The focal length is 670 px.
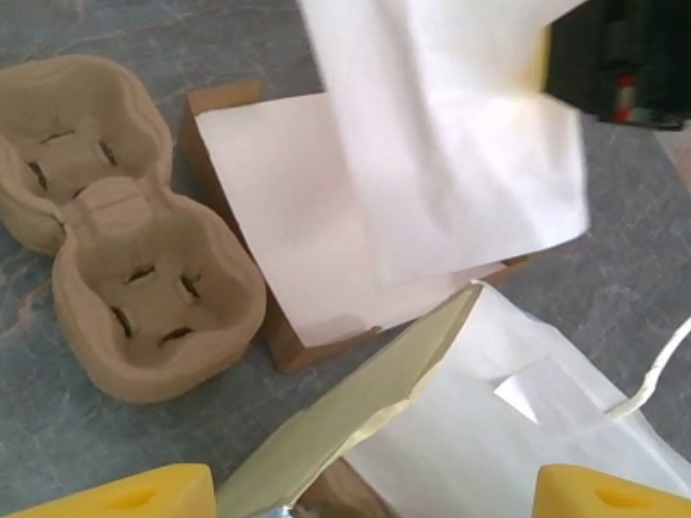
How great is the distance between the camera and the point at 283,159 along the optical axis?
20.40 inches

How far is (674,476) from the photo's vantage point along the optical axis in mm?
244

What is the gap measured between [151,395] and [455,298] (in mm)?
208

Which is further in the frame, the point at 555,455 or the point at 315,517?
the point at 315,517

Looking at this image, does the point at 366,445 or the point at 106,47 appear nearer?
the point at 366,445

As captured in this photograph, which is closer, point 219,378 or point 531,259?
point 219,378

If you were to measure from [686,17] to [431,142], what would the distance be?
6.10 inches

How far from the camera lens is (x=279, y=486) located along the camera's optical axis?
216 millimetres

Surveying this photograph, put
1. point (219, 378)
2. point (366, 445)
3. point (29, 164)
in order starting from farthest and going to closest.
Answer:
point (219, 378) → point (29, 164) → point (366, 445)

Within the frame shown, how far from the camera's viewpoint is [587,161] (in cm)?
68.2

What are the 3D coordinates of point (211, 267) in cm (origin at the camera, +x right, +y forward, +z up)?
(-8.1, 40.8, -0.5)

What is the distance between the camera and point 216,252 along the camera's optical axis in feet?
1.323

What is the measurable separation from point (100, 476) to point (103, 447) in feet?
0.057

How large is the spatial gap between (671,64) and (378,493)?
11.35 inches

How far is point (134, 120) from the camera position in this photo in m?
0.423

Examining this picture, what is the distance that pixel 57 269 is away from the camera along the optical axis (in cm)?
37.1

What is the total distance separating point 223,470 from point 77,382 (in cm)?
10.9

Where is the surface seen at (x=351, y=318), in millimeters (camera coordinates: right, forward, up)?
(4, 478, -42)

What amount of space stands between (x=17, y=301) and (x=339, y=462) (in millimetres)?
232

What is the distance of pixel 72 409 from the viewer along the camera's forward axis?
42.6 centimetres

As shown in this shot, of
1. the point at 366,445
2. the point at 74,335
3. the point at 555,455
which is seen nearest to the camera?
the point at 555,455

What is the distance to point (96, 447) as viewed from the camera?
0.422 meters

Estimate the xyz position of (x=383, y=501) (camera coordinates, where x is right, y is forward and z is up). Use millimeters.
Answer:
(24, 419, -150)
